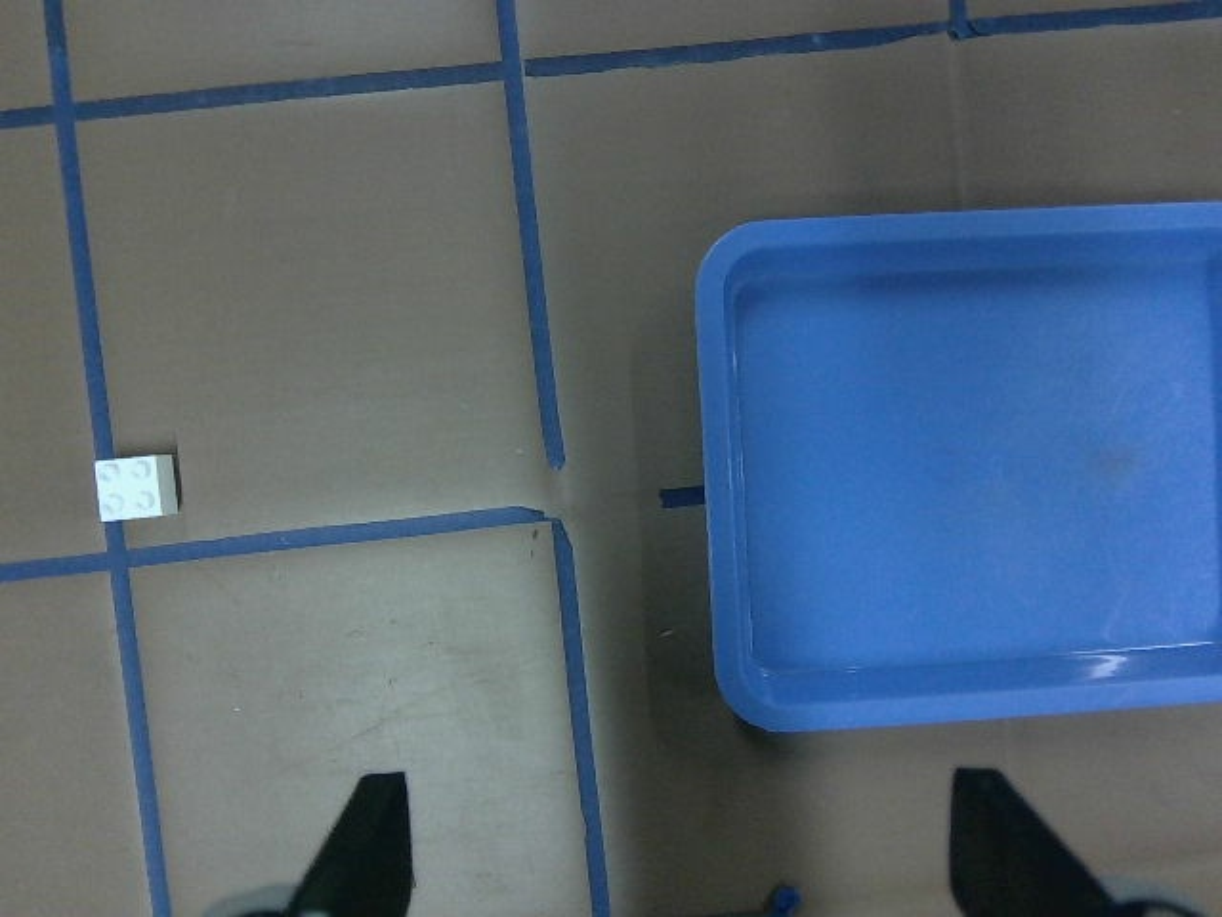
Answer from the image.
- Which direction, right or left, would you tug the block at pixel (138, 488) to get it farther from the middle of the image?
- left
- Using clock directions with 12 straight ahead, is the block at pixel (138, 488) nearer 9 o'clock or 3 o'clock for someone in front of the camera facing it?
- 3 o'clock
